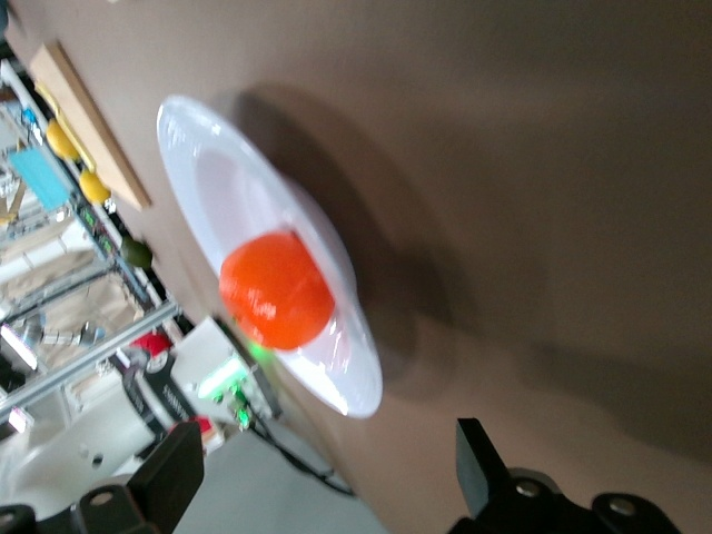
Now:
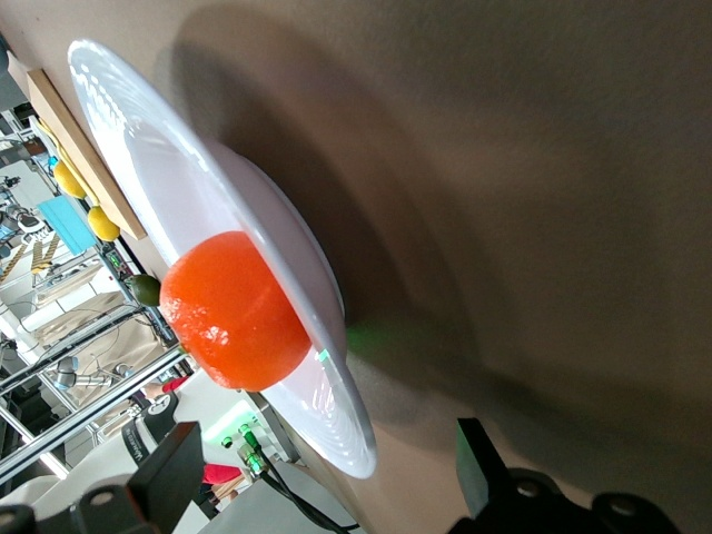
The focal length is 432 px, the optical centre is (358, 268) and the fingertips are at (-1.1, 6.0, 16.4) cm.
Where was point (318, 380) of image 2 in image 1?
[333, 345]
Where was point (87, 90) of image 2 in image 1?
[169, 130]
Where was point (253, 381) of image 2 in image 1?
[288, 344]
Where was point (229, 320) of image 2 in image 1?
[278, 299]
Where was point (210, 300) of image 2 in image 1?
[264, 284]
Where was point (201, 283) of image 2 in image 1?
[257, 270]
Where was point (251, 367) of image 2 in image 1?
[289, 334]
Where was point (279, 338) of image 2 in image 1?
[311, 313]
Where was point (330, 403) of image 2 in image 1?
[346, 362]
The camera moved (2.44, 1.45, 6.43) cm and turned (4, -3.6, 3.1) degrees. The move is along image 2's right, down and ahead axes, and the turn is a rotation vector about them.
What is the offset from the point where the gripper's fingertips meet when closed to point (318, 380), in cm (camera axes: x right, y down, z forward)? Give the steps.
Match in image 1: (333, 345)
Lens distortion: small
With the camera's turn undone = (333, 345) rotated by (-4, 3.6, -3.1) degrees = (365, 377)
Shift in x = 365 - 318 = 47 px
Pixels from centre = 365 - 358 = 7 px
Depth = (focal length × move right - pixels from centre × move ahead) / shift = (432 × 2.44 - 7 × 6.43) / 47 = (1054.08 - 45.01) / 47 = 1009.07 / 47 = 21.5 cm
Right of the camera = (x - centre x) × depth / focal length = (318 - 358) × 21.5 / 432 = -2.0 cm
Down from the camera = (y - centre y) × depth / focal length = (380 - 268) × 21.5 / 432 = 5.6 cm
From the fingertips = (right, down, depth) - fingertips = (-2.0, 5.6, 21.5) - (-1.1, 6.0, 16.4) = (-0.9, -0.4, 5.1) cm
Between the fingers? no
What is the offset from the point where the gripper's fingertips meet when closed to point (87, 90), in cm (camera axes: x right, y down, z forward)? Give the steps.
Match in image 1: (169, 130)
Lens distortion: small
With the camera's turn undone = (169, 130) rotated by (-4, 3.6, -3.1) degrees = (198, 175)
Shift in x = 198 - 87 = 111 px
Pixels from centre = 198 - 358 = -160 px
Depth = (focal length × move right - pixels from centre × move ahead) / shift = (432 × 2.44 - (-160) × 6.43) / 111 = (1054.08 - (-1028.8)) / 111 = 2082.88 / 111 = 18.8 cm
Right of the camera ≈ -12.0 cm
Down from the camera ≈ -7.8 cm
From the fingertips = (right, down, depth) - fingertips = (-12.0, -7.8, 18.8) - (-1.1, 6.0, 16.4) = (-10.9, -13.8, 2.4) cm
Between the fingers? no
